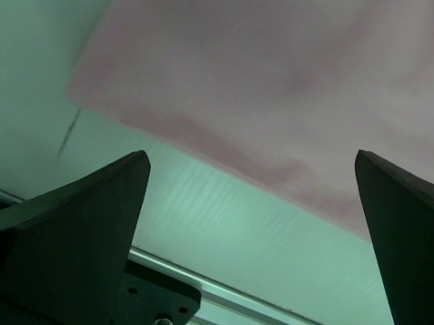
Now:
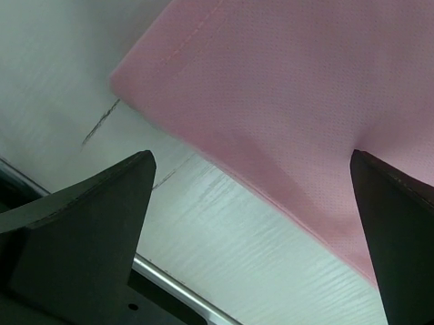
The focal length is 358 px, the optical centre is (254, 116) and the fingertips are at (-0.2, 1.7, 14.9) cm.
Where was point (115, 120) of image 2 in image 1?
[81, 128]
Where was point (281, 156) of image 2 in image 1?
[217, 127]
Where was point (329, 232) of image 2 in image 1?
[271, 181]
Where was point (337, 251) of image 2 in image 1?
[281, 195]
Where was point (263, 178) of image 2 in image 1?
[207, 148]
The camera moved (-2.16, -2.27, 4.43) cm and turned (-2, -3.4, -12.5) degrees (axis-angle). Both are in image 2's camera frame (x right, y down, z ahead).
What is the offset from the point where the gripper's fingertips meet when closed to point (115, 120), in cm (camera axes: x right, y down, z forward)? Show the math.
Same point in image 1: (81, 128)
Lens distortion: small
Without the rotation = (81, 128) rotated by (2, 3.4, 12.5) degrees = (109, 81)
Shift in y = 81 - 120 = -39 px
Pixels from centre = 81 - 116 = -35 px
Depth = (focal length * move down - pixels from centre * move ahead) / shift = (358 * (-2.27) - (-35) * 4.43) / (-39) = (-812.66 - (-155.05)) / (-39) = -657.61 / (-39) = 16.9 cm
Right of the camera = (x - centre x) * depth / focal length = (115 - 254) * 16.9 / 358 = -6.6 cm
Down from the camera = (y - centre y) * depth / focal length = (120 - 116) * 16.9 / 358 = 0.2 cm
From the fingertips = (right, down, depth) - fingertips = (-6.6, 0.2, 16.9) - (-0.2, 1.7, 14.9) = (-6.4, -1.5, 2.0) cm
If I closed now, would that point be between the fingertips? no
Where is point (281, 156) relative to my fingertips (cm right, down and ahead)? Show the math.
Same point in image 1: (217, 127)
Lens distortion: small
Without the rotation = (217, 127) rotated by (2, 3.4, 12.5) degrees = (238, 109)
Shift in y = 109 - 156 = -47 px
Pixels from centre = 109 - 116 = -7 px
Depth = (focal length * move down - pixels from centre * move ahead) / shift = (358 * (-2.27) - (-7) * 4.43) / (-47) = (-812.66 - (-31.01)) / (-47) = -781.65 / (-47) = 16.6 cm
Right of the camera = (x - centre x) * depth / focal length = (281 - 254) * 16.6 / 358 = 1.3 cm
Down from the camera = (y - centre y) * depth / focal length = (156 - 116) * 16.6 / 358 = 1.9 cm
From the fingertips = (right, down, depth) - fingertips = (1.3, 1.9, 16.6) - (-0.2, 1.7, 14.9) = (1.5, 0.2, 1.7) cm
If I closed now, would that point be between the fingertips? maybe
